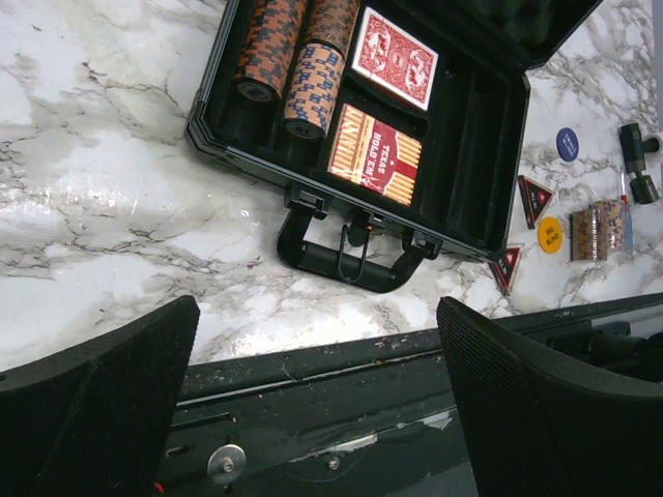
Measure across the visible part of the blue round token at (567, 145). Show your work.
True size ≈ 4.6 cm
Edges: (567, 128), (567, 161)
Apparent size = 161 - 128 = 33 px
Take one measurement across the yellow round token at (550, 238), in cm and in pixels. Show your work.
True size ≈ 4.7 cm
Edges: (550, 217), (550, 253)
Apparent size = 253 - 217 = 36 px
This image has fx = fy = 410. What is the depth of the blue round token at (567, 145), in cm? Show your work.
Depth = focal length * true size / apparent size = 410 * 4.6 / 33 = 57.2 cm
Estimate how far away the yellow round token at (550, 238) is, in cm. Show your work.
Depth = focal length * true size / apparent size = 410 * 4.7 / 36 = 53.5 cm
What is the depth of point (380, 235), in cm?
39.7
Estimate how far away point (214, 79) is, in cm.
28.1
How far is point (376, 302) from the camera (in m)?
0.396
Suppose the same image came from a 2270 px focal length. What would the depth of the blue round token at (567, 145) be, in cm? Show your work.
Depth = focal length * true size / apparent size = 2270 * 4.6 / 33 = 316.4 cm
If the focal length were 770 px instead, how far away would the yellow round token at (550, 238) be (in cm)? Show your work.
Depth = focal length * true size / apparent size = 770 * 4.7 / 36 = 100.5 cm
